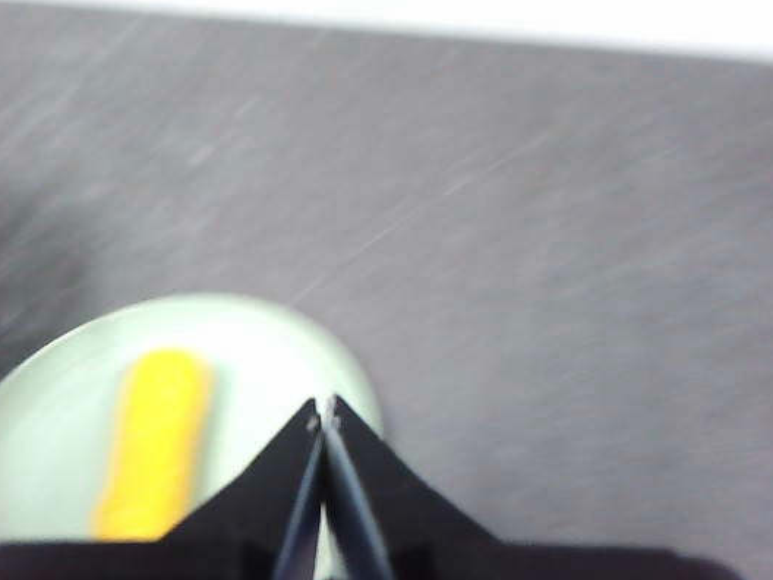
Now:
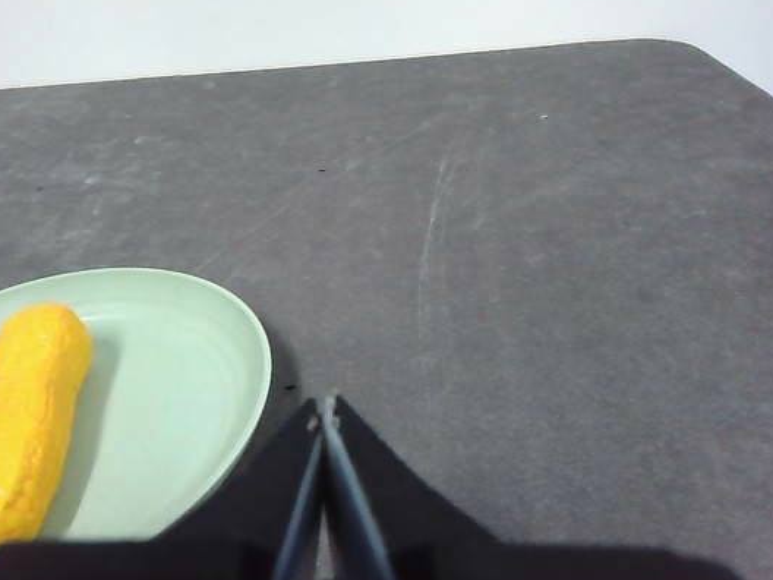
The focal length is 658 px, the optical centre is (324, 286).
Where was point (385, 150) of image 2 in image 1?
[494, 169]
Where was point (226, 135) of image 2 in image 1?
[333, 116]
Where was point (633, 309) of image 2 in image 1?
[719, 429]
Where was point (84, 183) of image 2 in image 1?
[193, 158]
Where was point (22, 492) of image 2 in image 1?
hidden
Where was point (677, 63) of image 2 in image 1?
out of view
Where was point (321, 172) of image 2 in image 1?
[427, 186]
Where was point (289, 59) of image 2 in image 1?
[402, 20]
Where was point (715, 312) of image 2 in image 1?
out of view
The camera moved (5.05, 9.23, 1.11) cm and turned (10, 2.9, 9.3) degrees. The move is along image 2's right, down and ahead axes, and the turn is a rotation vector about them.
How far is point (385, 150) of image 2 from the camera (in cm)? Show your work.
In image 1: (494, 169)
Lens distortion: small
Without the rotation = (494, 169) rotated by (-10, -2.9, -9.3) degrees = (445, 263)
Shift in y = 263 − 150 = 113 px
Pixels from centre = 263 − 286 = -23 px
Depth = (focal length × move down − pixels from centre × move ahead) / shift = (658 × 9.23 − (-23) × 1.11) / 113 = (6073.34 − (-25.53)) / 113 = 6098.87 / 113 = 54.0 cm
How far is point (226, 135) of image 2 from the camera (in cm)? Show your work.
In image 1: (333, 116)
Lens distortion: small
Without the rotation = (333, 116) rotated by (-10, -2.9, -9.3) degrees = (282, 237)
Shift in y = 237 − 135 = 102 px
Pixels from centre = 237 − 286 = -49 px
Depth = (focal length × move down − pixels from centre × move ahead) / shift = (658 × 9.23 − (-49) × 1.11) / 102 = (6073.34 − (-54.39)) / 102 = 6127.73 / 102 = 60.1 cm
